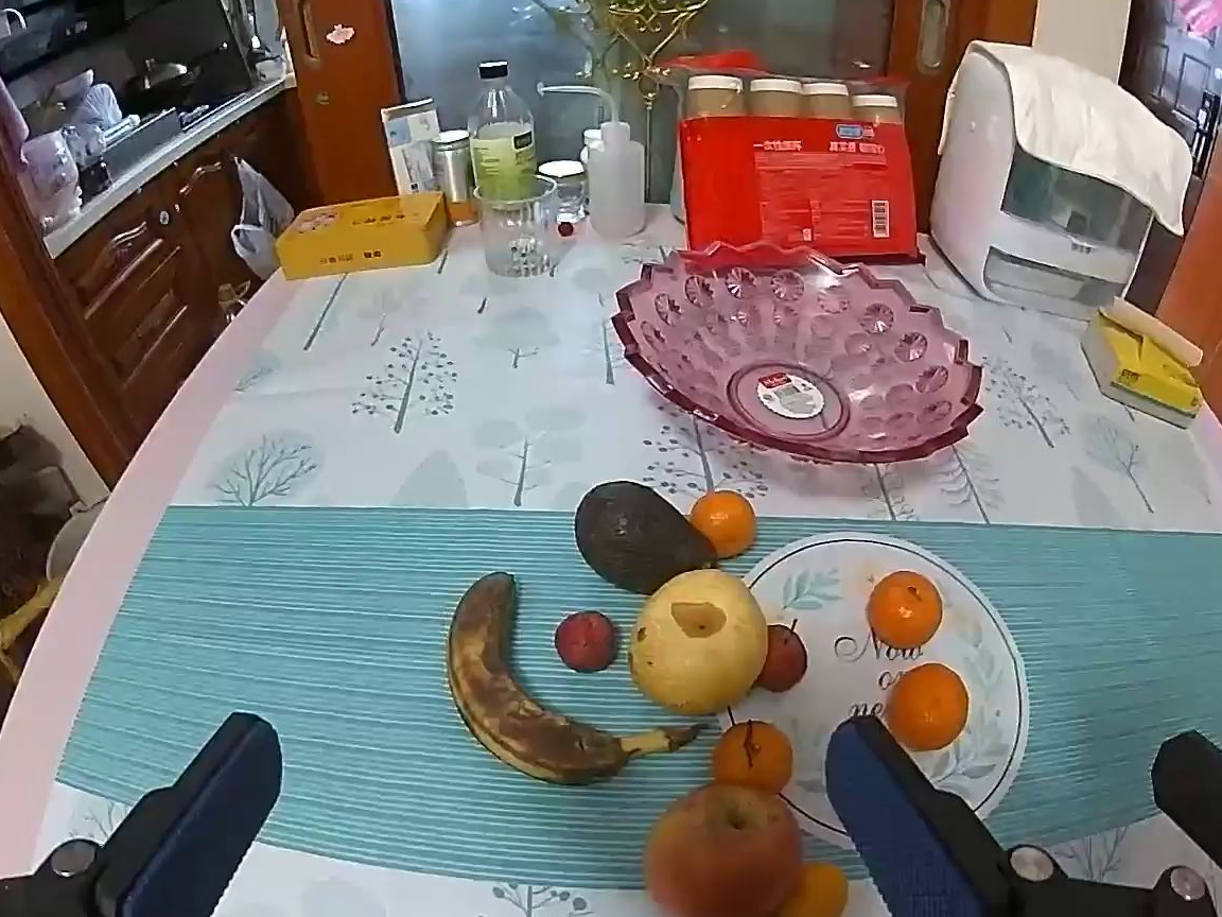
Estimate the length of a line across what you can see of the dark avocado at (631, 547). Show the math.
Real span: about 5.5 cm
Edge pixels: (602, 576), (673, 506)
Span in pixels = sqrt((673 - 602)^2 + (576 - 506)^2) = 100 px
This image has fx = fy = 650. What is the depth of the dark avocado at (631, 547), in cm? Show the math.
Depth = focal length * real span / span in pixels = 650 * 5.5 / 100 = 35.8 cm
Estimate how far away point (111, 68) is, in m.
1.346
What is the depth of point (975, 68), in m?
0.442
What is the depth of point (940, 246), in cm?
63.4
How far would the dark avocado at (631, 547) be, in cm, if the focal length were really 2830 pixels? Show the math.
Depth = focal length * real span / span in pixels = 2830 * 5.5 / 100 = 155.7 cm
